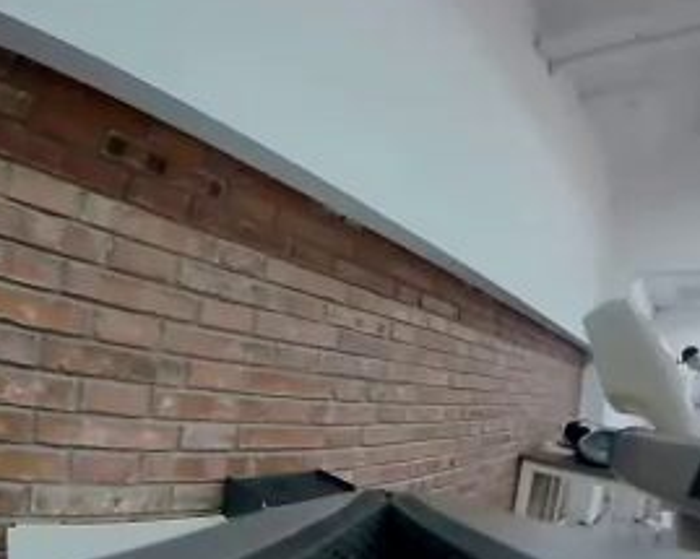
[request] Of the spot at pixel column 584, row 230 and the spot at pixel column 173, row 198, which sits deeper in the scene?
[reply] The spot at pixel column 584, row 230
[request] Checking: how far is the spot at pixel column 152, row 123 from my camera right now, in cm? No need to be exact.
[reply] 66 cm
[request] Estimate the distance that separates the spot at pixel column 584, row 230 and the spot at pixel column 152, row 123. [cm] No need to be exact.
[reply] 246 cm
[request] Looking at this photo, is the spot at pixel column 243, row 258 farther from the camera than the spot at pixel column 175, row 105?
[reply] Yes
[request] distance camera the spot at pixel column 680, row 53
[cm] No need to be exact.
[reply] 183 cm
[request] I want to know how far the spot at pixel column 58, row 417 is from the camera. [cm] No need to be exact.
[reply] 53 cm
